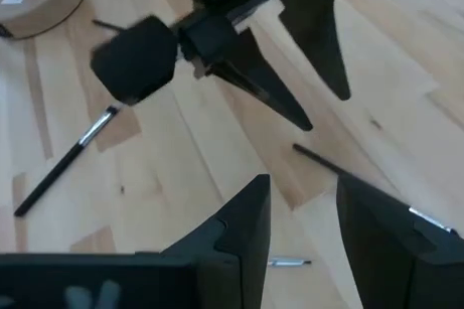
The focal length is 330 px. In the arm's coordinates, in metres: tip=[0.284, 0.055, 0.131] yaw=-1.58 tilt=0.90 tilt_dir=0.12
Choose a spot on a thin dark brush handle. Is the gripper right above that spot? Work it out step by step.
Thin dark brush handle: pixel (57, 169)
Where the gripper would land: (319, 258)
Gap right in the image ≈ -0.244 m
Gap up in the image ≈ 0.085 m
Image right, in the arm's axes = (cos(yaw), sin(yaw)) = (cos(-1.58), sin(-1.58)) = (-0.009, -1.000)
Image up, in the arm's axes = (-sin(yaw), cos(yaw)) = (1.000, -0.009)
Move = gap right * image right + gap up * image up = -0.244 * (-0.009, -1.000) + 0.085 * (1.000, -0.009) = (0.087, 0.243) m
New position = tip + move = (0.284, 0.055) + (0.087, 0.243) = (0.371, 0.298) m
Distance to move = sqrt(0.087^2 + 0.243^2) = 0.258 m
Lined up (within 0.02 m)? 0.258 >= 0.02, so no
